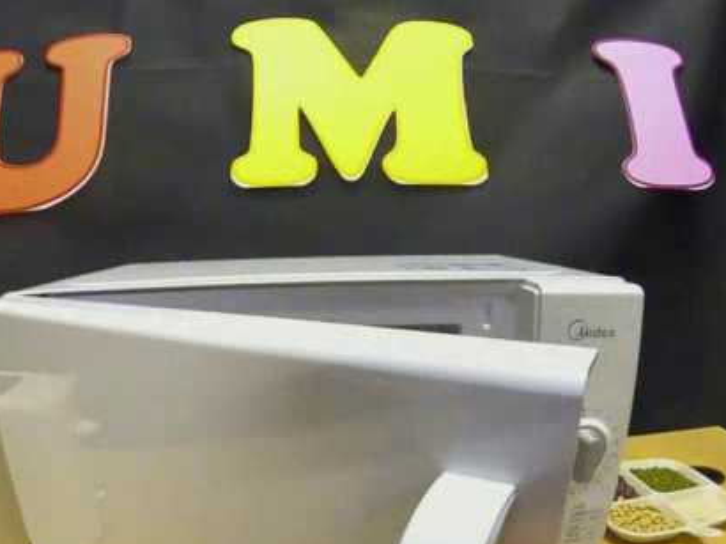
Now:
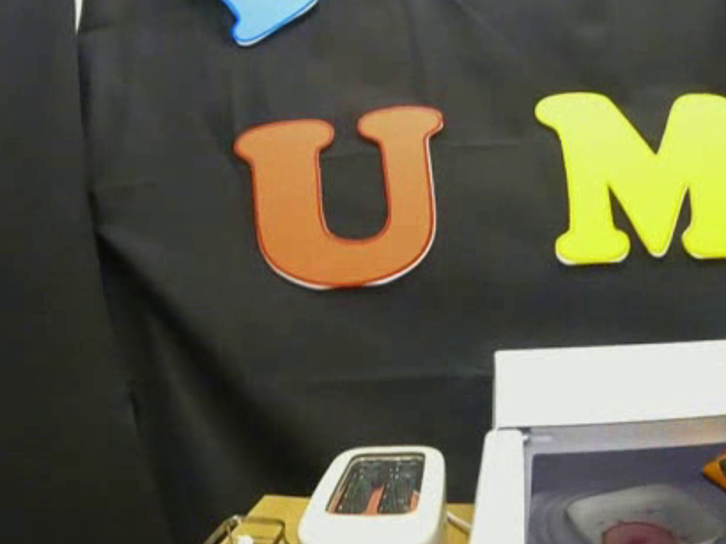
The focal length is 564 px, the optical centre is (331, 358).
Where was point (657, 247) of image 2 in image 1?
[351, 170]
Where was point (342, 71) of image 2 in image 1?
[48, 5]
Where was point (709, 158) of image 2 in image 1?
[424, 82]
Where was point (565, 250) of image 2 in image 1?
[242, 173]
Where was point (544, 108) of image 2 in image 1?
[242, 32]
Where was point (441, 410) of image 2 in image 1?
hidden
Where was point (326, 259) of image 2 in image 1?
out of view
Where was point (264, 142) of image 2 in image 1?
out of view
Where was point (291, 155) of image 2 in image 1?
out of view
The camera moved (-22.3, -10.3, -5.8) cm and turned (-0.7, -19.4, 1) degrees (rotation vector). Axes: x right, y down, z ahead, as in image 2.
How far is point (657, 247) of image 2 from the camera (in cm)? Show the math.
Match in image 1: (351, 170)
Lens distortion: too large to triangulate
Depth by eye ≈ 70.9 cm
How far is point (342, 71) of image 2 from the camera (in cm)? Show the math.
Match in image 1: (48, 5)
Lens distortion: too large to triangulate
Depth by eye ≈ 75.5 cm
